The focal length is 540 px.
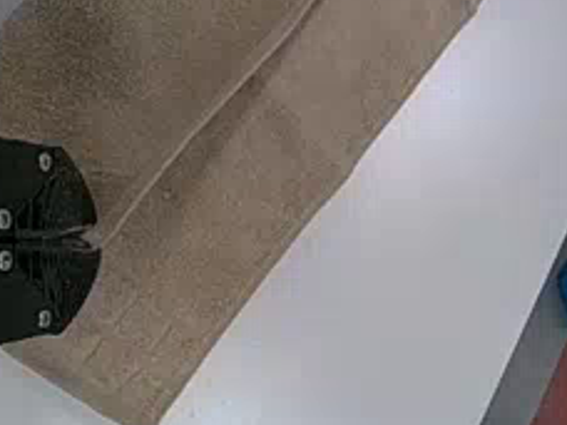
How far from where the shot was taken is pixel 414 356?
0.442 m

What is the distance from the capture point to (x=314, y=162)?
1.209 ft

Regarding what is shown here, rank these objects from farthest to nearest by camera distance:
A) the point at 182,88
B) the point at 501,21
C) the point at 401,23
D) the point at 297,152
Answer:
the point at 501,21, the point at 401,23, the point at 297,152, the point at 182,88

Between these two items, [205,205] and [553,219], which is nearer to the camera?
[205,205]

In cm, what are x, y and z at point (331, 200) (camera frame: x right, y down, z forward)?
(3.4, -0.9, 38.7)

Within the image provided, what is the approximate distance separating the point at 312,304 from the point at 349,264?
42mm

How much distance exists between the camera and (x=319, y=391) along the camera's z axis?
1.283 feet

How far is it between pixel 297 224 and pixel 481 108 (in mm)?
215

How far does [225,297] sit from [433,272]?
0.647 feet

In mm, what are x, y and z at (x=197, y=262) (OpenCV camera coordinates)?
(-52, 30, 324)

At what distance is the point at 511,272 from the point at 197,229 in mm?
325

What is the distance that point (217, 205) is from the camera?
1.086 feet

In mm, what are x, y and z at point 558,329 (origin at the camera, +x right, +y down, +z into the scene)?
(1048, 447, 2042)

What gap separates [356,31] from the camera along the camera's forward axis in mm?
384

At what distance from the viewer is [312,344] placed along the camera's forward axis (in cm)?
38.5

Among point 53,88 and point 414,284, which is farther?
point 414,284

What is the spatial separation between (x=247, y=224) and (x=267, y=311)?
0.064m

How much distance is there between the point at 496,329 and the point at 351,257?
0.633ft

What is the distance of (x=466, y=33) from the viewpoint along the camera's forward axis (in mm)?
452

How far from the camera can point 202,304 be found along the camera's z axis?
0.327 meters

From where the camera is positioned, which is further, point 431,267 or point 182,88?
point 431,267

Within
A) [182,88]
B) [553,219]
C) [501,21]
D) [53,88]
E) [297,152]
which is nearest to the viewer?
[53,88]

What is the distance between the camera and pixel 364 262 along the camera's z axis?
1.336 feet
